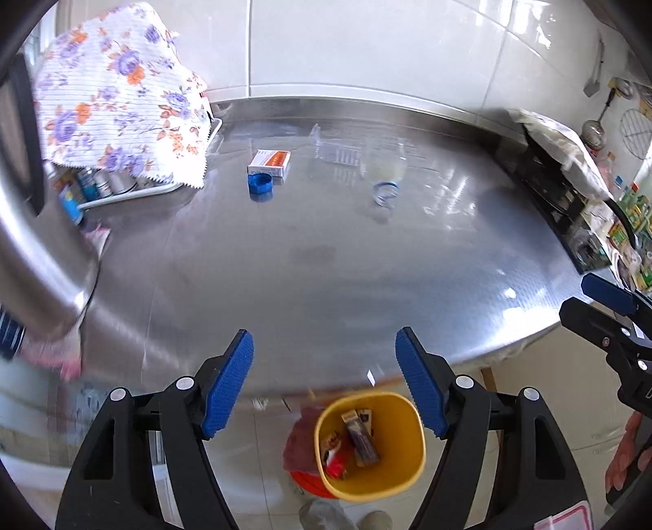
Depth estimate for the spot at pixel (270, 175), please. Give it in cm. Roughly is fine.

32

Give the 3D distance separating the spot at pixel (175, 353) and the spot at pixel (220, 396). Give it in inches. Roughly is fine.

5

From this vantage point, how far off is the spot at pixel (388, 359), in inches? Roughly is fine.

7

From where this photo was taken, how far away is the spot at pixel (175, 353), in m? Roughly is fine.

0.17

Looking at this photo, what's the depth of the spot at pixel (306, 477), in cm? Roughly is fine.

47

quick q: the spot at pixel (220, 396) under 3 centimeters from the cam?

No.

